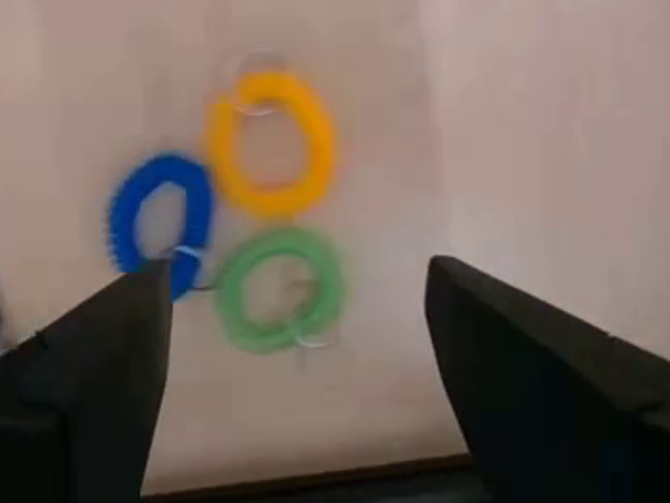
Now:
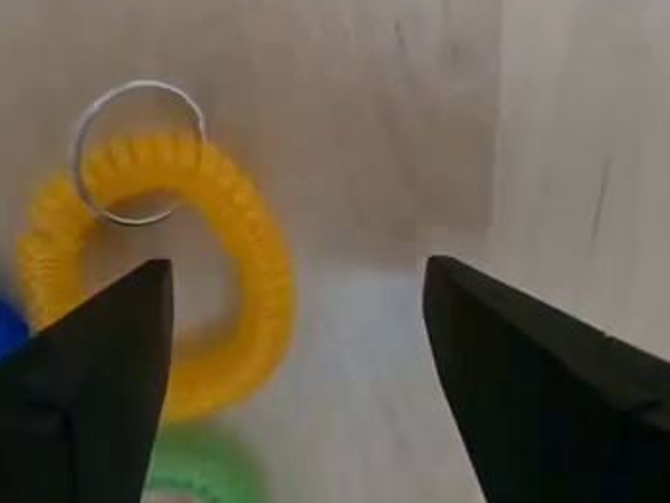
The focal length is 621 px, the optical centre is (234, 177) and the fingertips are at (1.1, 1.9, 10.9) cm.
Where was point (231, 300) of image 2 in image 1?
[308, 158]
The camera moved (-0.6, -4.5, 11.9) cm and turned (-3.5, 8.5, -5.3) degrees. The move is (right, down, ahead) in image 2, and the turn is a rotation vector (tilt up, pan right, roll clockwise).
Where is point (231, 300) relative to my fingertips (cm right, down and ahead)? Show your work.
Match in image 1: (308, 158)
Lens distortion: small
Corrected for the turn = (308, 158) rotated by (3.5, -8.5, 5.3) degrees = (219, 123)
Shift in y = 123 - 300 = -177 px
Pixels from centre = 123 - 177 = -54 px
Depth = (focal length * move down - pixels from centre * move ahead) / shift = (621 * (-4.5) - (-54) * 11.9) / (-177) = (-2794.5 - (-642.6)) / (-177) = -2151.9 / (-177) = 12.2 cm
Right of the camera = (x - centre x) * depth / focal length = (231 - 234) * 12.2 / 621 = -0.1 cm
Down from the camera = (y - centre y) * depth / focal length = (300 - 177) * 12.2 / 621 = 2.4 cm
From the fingertips = (right, down, depth) - fingertips = (-0.1, 2.4, 12.2) - (1.1, 1.9, 10.9) = (-1.2, 0.5, 1.3) cm
Would the fingertips close on that exact spot? maybe
